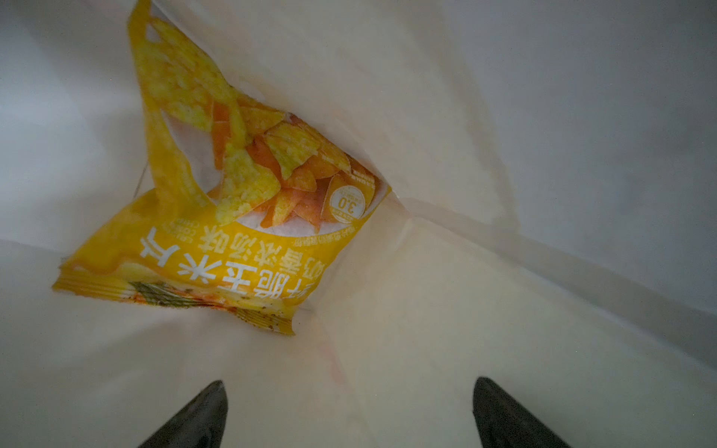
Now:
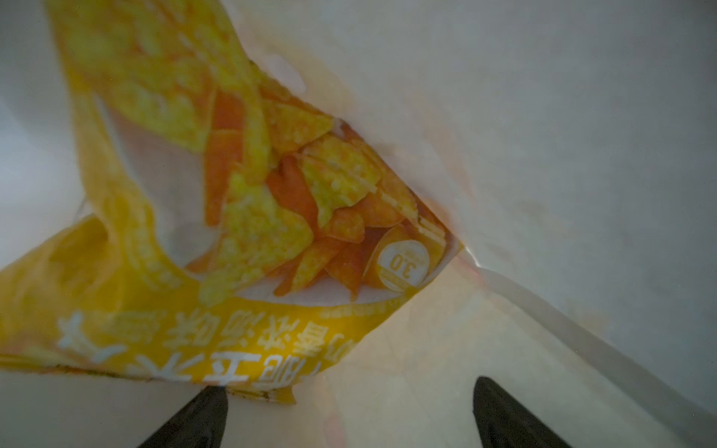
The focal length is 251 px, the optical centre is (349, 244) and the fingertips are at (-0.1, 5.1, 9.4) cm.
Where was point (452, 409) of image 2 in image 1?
[416, 316]
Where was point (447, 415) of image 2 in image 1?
[414, 322]
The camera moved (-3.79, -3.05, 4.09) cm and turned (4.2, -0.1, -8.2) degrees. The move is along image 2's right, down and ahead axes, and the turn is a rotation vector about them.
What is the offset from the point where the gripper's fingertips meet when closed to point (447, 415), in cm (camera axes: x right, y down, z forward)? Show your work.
Match in image 1: (414, 322)
Lens distortion: small, but non-square pixels can throw off triangulation
Depth by eye ≈ 21.5 cm
Right of the camera ≈ 8.5 cm
Down from the camera ≈ 13.7 cm
Offset = (right, down, depth) - fingertips = (8.5, 13.7, 21.5) - (-0.1, 5.1, 9.4) = (8.6, 8.6, 12.1) cm
Between the fingers? no
